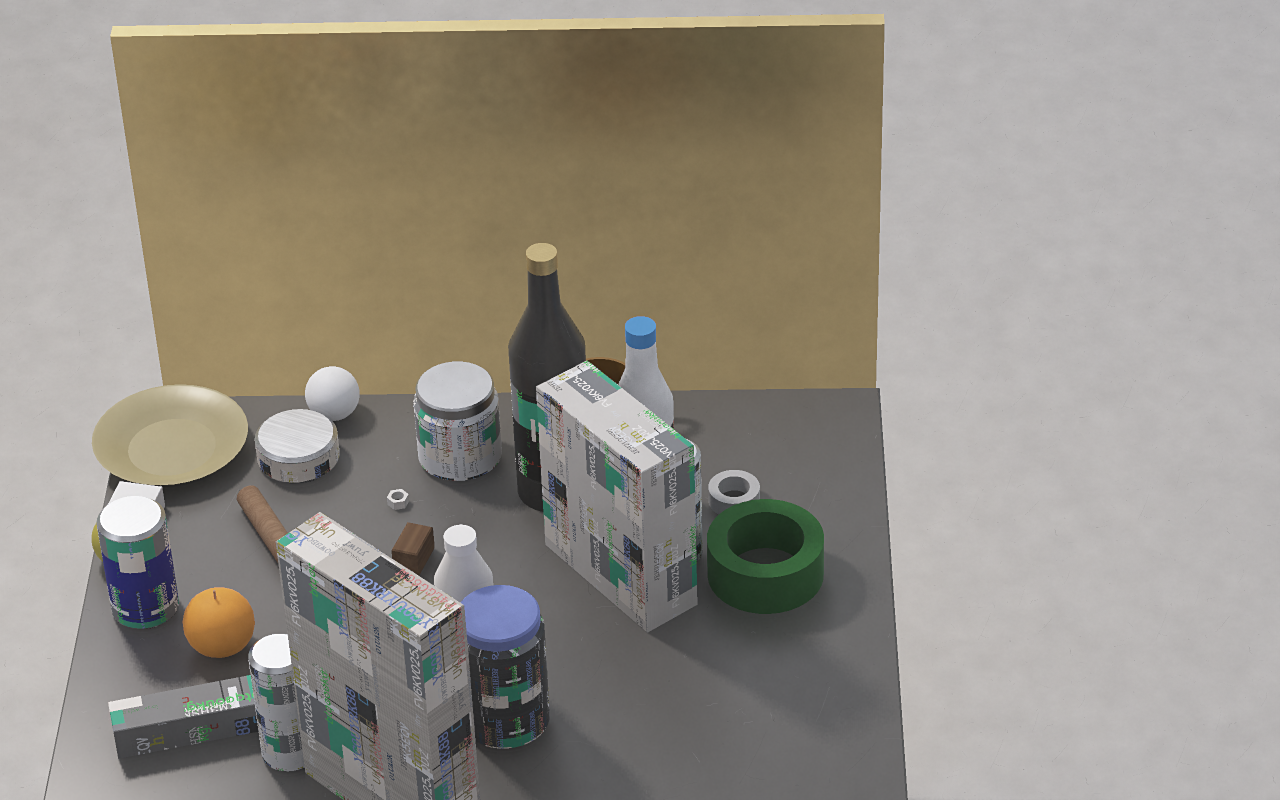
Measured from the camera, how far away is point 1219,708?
440.8 centimetres

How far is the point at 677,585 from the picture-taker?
3.245m

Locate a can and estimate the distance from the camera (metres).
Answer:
(297, 446), 3.428 metres

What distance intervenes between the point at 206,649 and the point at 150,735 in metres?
0.117

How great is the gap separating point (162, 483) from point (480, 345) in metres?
0.525

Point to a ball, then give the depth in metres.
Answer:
[332, 393], 3.474 metres

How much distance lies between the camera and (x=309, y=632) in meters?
2.975

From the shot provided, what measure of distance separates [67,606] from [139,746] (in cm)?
151.6

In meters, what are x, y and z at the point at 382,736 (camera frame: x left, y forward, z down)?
(0.228, 2.974, 0.298)

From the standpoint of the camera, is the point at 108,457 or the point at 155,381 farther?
the point at 155,381

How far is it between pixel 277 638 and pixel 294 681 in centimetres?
4.8

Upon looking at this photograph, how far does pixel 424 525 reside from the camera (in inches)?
133.16

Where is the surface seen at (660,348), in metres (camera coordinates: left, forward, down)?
(-0.023, 3.812, -0.058)

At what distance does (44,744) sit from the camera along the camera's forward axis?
441.5cm

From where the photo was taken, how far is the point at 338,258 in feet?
12.254

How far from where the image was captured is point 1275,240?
204.12 inches

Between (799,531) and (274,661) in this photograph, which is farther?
(799,531)

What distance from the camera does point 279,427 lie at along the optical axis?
11.326 ft
